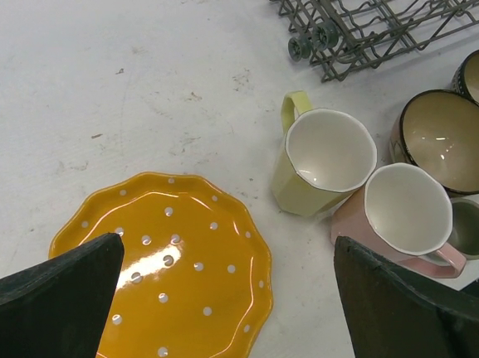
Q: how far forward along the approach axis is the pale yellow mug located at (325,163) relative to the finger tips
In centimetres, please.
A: That'd be 16.4 centimetres.
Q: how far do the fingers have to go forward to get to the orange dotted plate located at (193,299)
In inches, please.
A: Roughly 2.1 inches.
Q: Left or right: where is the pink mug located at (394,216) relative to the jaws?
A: Right for the pink mug located at (394,216).
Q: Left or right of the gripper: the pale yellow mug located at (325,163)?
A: The pale yellow mug located at (325,163)? right.
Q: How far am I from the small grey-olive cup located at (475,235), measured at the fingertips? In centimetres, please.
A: Roughly 36.5 centimetres.
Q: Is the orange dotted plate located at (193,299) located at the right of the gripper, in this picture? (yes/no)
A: no
